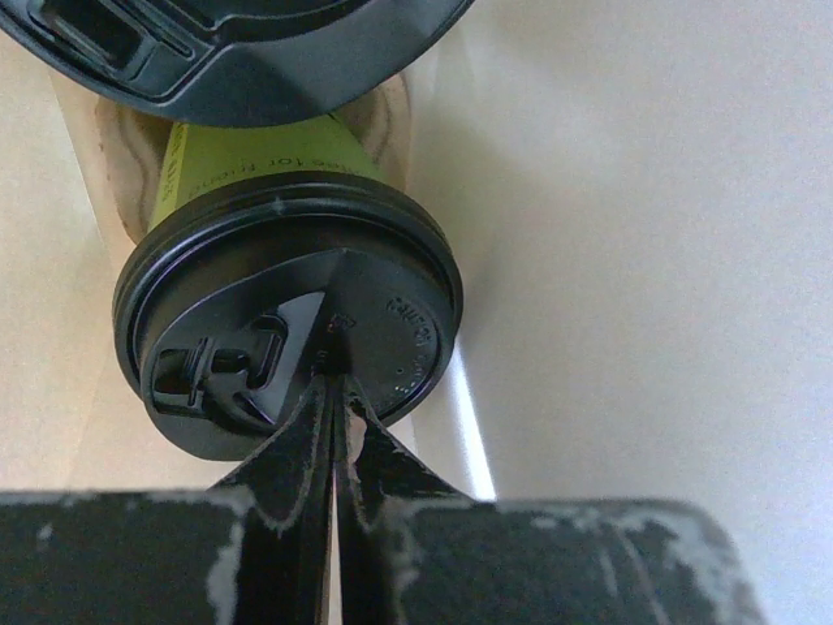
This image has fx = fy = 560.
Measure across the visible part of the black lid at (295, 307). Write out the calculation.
Actual size: about 9.1 cm
Edges: (117, 349), (455, 270)
Size in pixels = sqrt((455 - 117)^2 + (349 - 270)^2) = 347 px
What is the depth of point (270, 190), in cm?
13.6
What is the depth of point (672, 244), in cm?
18.7
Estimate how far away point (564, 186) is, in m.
0.200
